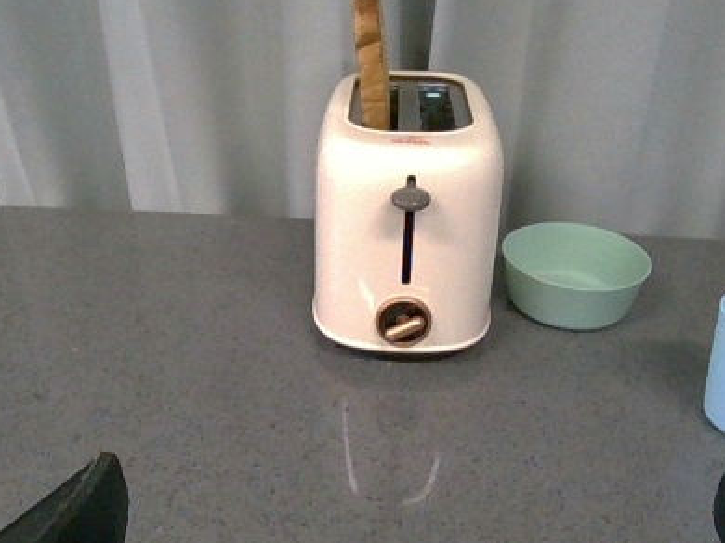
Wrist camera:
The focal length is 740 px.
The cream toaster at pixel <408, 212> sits 483 mm from the camera.
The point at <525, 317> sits 619 mm from the camera.
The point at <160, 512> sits 413 mm from the camera.
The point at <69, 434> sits 472 mm from the camera.
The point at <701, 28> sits 680 mm from the camera.
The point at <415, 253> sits 498 mm from the camera.
